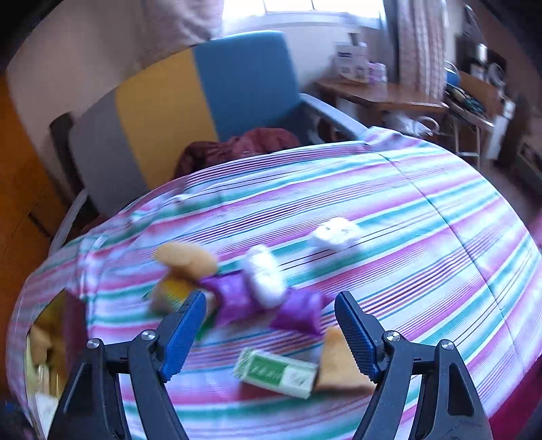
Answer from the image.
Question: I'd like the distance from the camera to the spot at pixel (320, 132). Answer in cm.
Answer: Approximately 108.2 cm.

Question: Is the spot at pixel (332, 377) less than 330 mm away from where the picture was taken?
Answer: Yes.

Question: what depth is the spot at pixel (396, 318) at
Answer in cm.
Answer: Approximately 18.7 cm.

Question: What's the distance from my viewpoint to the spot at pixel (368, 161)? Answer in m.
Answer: Approximately 0.364 m.

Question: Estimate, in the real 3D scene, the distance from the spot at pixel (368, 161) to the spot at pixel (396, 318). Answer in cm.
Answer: Approximately 30.4 cm.

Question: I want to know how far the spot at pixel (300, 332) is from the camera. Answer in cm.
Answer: Approximately 18.3 cm.

